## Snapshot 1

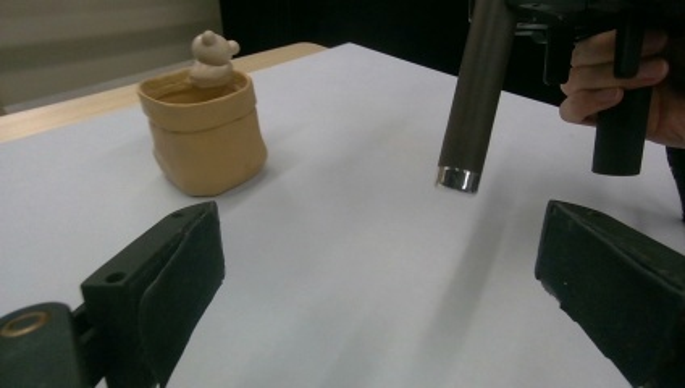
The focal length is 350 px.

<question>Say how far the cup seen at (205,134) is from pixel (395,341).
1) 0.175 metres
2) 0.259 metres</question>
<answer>1) 0.175 metres</answer>
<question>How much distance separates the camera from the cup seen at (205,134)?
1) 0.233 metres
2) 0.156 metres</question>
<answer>1) 0.233 metres</answer>
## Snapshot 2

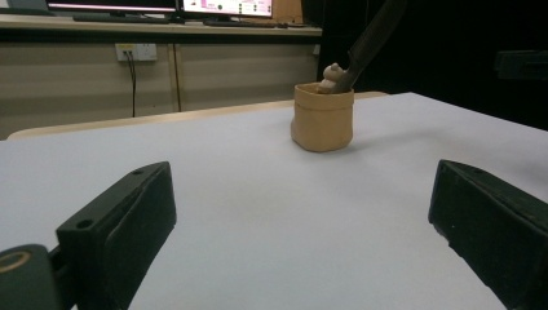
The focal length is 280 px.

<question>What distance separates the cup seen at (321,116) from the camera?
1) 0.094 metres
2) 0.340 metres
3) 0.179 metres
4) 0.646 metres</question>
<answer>2) 0.340 metres</answer>
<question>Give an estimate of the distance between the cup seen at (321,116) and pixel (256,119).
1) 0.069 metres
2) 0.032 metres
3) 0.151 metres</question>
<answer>3) 0.151 metres</answer>
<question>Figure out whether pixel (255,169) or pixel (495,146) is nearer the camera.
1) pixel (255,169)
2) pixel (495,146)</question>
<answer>1) pixel (255,169)</answer>
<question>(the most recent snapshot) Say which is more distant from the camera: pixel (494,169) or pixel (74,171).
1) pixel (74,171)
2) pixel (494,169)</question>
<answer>2) pixel (494,169)</answer>
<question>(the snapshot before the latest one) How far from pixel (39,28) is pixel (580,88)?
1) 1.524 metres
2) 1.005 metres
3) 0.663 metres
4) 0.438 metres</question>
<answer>1) 1.524 metres</answer>
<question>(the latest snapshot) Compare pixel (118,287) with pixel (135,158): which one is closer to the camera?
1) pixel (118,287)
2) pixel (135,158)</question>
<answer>1) pixel (118,287)</answer>
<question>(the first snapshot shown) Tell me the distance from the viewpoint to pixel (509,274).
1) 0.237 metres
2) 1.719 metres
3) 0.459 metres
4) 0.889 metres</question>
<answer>1) 0.237 metres</answer>
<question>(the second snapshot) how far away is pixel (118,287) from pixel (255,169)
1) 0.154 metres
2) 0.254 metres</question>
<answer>2) 0.254 metres</answer>
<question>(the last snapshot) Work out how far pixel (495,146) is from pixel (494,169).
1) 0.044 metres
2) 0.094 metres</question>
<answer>2) 0.094 metres</answer>
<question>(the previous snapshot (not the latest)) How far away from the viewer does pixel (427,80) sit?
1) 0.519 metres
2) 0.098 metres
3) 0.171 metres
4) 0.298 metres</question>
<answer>1) 0.519 metres</answer>
